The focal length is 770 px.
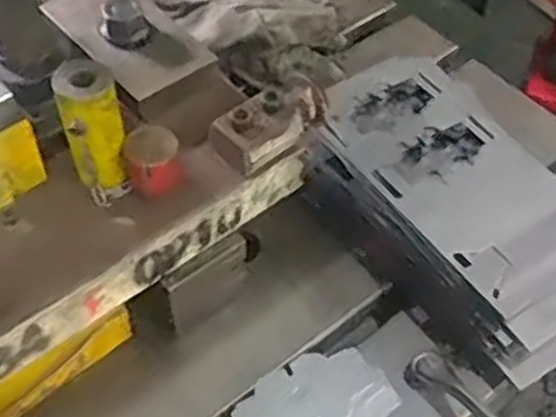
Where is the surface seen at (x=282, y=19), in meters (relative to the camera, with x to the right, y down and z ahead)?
(0.005, -0.204, 0.829)

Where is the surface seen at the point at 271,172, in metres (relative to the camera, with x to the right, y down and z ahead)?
(-0.005, -0.028, 0.599)

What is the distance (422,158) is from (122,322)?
0.991ft

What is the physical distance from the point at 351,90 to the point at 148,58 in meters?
0.19

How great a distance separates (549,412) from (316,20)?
0.53m

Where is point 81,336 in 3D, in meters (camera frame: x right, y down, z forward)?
(-0.152, 0.099, 0.596)

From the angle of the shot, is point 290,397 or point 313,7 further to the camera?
point 313,7

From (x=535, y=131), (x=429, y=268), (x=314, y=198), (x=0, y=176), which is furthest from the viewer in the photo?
(x=535, y=131)

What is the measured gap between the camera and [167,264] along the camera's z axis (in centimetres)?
59.0

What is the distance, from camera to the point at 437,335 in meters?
0.66

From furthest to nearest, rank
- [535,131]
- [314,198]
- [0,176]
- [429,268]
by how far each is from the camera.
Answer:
[535,131], [314,198], [429,268], [0,176]

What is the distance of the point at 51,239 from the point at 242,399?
18.9 centimetres

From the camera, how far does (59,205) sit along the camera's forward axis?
0.57 metres

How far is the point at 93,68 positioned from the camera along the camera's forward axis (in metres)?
0.52

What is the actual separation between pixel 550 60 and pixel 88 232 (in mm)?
880

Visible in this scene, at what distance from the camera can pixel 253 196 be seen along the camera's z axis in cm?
60.7

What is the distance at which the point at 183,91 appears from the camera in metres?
0.64

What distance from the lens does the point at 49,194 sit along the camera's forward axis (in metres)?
0.58

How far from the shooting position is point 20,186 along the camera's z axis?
56.8 centimetres

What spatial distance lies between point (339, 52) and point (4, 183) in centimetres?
42.5

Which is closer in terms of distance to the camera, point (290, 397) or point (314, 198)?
point (290, 397)

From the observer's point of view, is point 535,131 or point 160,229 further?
point 535,131

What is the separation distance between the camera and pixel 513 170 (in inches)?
26.39
